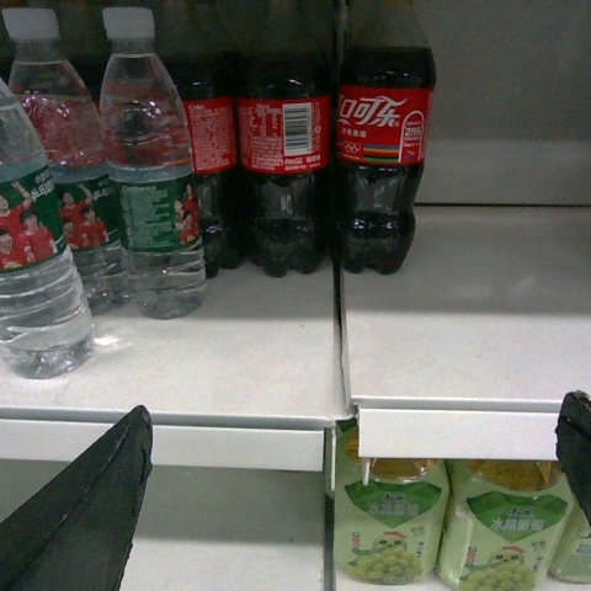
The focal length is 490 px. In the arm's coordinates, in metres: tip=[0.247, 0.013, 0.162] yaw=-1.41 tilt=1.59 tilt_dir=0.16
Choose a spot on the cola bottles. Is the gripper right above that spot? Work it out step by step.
Cola bottles: at (382, 148)
Going straight down, the gripper lands: below the picture
Offset right in the picture ≈ 0.047 m
Offset up in the picture ≈ 0.329 m
Picture right, in the arm's axes = (cos(yaw), sin(yaw)) = (cos(-1.41), sin(-1.41)) = (0.160, -0.987)
Picture up, in the arm's axes = (-sin(yaw), cos(yaw)) = (0.987, 0.160)
Move = offset right · picture right + offset up · picture up = 0.047 · (0.160, -0.987) + 0.329 · (0.987, 0.160) = (0.332, 0.006) m
New position = tip + move = (0.247, 0.013) + (0.332, 0.006) = (0.579, 0.019) m
Distance to move = √(0.332² + 0.006²) = 0.332 m
Lined up (within 0.02 m)? 0.332 ≥ 0.02, so no
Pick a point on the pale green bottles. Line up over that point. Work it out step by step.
Pale green bottles: at (394, 531)
Going straight down, the gripper lands: below the picture
Offset right in the picture ≈ 0.065 m
Offset up in the picture ≈ 0.199 m
Picture right, in the arm's axes = (cos(yaw), sin(yaw)) = (cos(-1.41), sin(-1.41)) = (0.160, -0.987)
Picture up, in the arm's axes = (-sin(yaw), cos(yaw)) = (0.987, 0.160)
Move = offset right · picture right + offset up · picture up = 0.065 · (0.160, -0.987) + 0.199 · (0.987, 0.160) = (0.207, -0.032) m
New position = tip + move = (0.247, 0.013) + (0.207, -0.032) = (0.454, -0.019) m
Distance to move = √(0.207² + (-0.032)²) = 0.209 m
Lined up before moving (within 0.02 m)? 0.209 ≥ 0.02, so no
